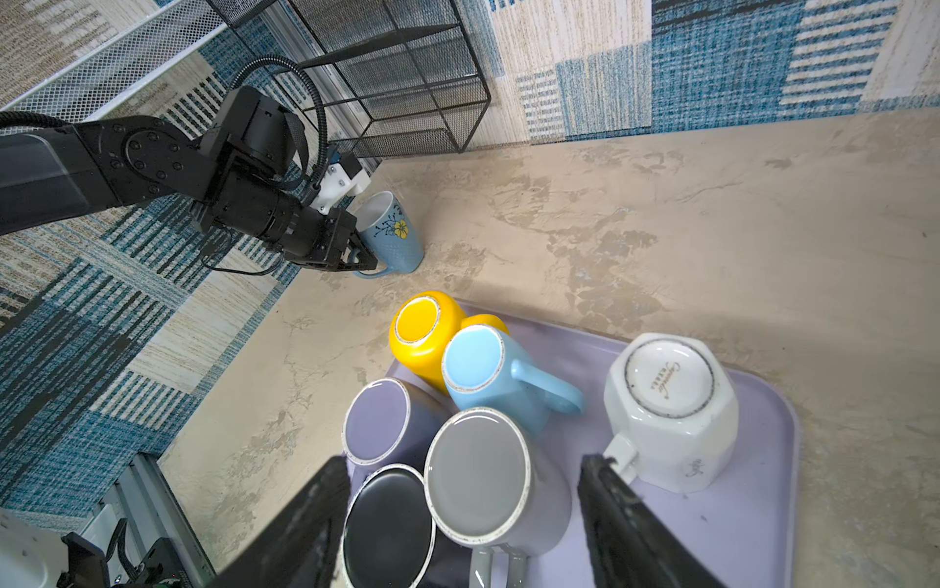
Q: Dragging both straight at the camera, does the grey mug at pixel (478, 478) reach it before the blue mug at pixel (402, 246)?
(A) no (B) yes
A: (B) yes
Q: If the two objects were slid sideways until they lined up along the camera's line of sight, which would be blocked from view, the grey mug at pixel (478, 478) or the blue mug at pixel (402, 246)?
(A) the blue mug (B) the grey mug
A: (A) the blue mug
